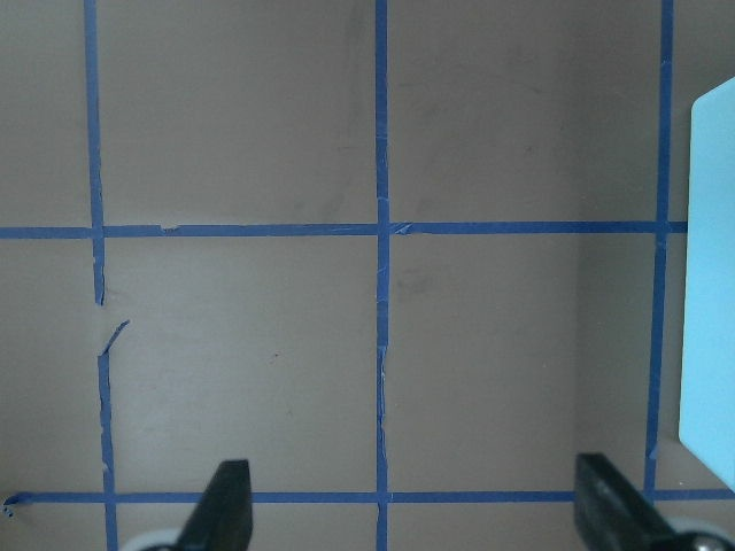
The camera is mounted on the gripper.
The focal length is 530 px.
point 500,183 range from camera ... 450 mm
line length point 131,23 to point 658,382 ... 545 mm
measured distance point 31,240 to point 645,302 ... 534 mm
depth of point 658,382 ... 465 mm
